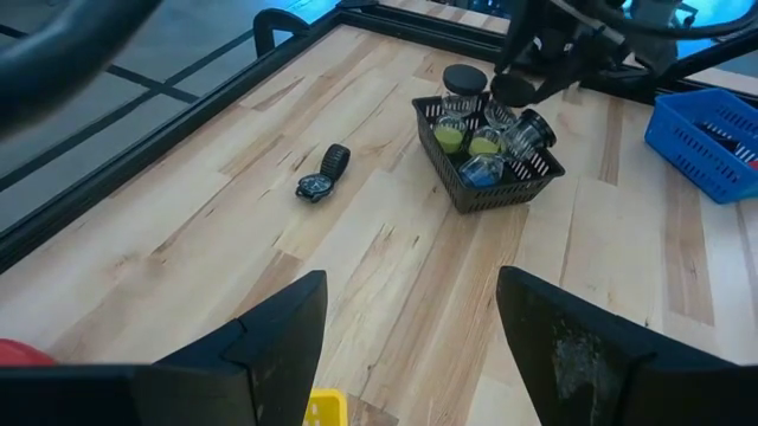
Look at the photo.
Q: From the camera's view, which side of the gripper is the black cap near x=512, y=89 on, left or right?
A: Right.
Q: Which of the black cap near x=512, y=89 or the watch would a right-to-left scan of the image pass over first?
A: The black cap.
Q: If the arms must not cross, with one working from the image's left and the other from its right, which object goes to the left arm, the black lid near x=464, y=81 or the watch?
A: The watch.
Q: Ranked by vertical place in the image, with rank 1 nearest the top edge, which of the black lid or the watch has the lower-numbered rank?
A: The black lid.
Q: To tap the green content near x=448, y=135 on the edge nearest to the gripper, which edge should the gripper aim for, left or right as seen by the camera?
A: Left.
Q: To place a caption next to the green content inside the gap between the green content and the gripper, should it sit to the right or left of the green content?
A: Left.
